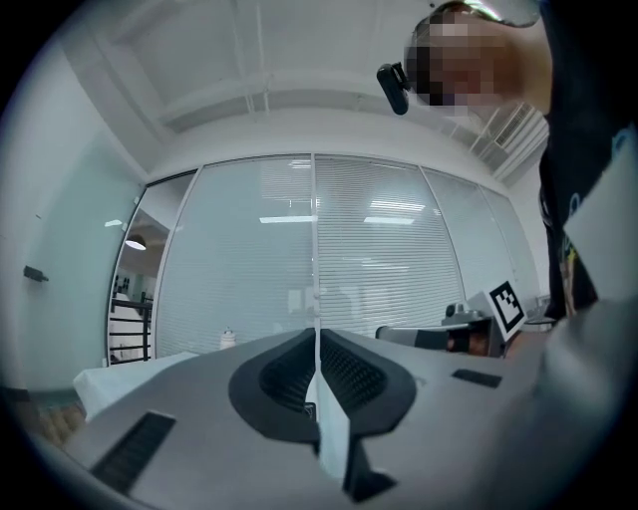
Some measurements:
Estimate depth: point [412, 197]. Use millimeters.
about 1107 mm

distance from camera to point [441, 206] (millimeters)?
about 1095 mm

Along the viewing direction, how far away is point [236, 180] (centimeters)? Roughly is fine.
about 110 cm

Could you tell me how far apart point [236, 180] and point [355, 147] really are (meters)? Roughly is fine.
about 1.14 m

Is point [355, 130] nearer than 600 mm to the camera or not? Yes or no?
no

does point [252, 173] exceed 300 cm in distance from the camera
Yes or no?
no

